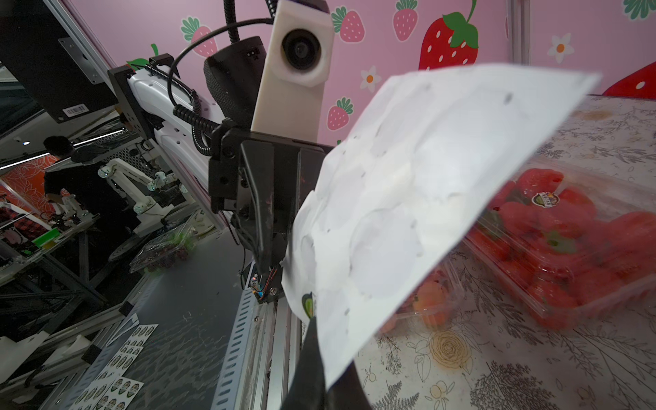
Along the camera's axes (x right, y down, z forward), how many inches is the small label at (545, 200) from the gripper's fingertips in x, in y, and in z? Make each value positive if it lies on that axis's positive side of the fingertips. 9.3, -2.0, 5.9
